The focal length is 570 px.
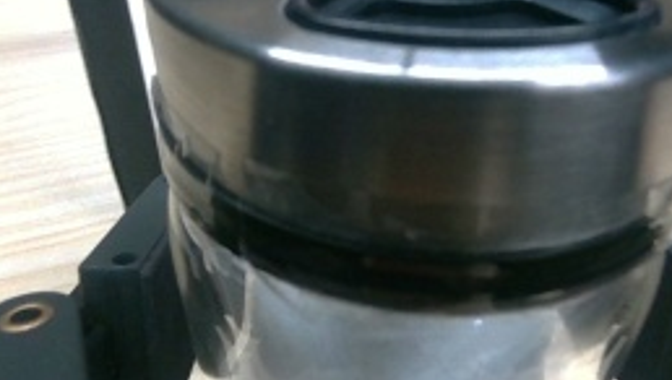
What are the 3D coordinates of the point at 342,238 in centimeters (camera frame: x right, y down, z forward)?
(0.1, 0.4, 5.3)

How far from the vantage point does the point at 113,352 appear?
0.074m

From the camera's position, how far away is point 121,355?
0.074 metres

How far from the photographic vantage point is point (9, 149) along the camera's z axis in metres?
0.216

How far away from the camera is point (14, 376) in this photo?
0.056 meters

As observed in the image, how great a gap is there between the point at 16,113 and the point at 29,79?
3.0cm

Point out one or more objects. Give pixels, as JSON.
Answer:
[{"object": "steel-lidded glass jar", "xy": [449, 165]}]

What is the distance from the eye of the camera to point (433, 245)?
5.1 cm

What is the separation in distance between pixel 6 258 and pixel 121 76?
0.095 meters

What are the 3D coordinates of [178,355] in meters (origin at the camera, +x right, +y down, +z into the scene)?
(-0.022, 0.023, 0.081)

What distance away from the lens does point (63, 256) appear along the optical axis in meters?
0.175

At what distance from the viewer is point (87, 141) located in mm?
222

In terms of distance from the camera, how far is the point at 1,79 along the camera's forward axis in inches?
10.18
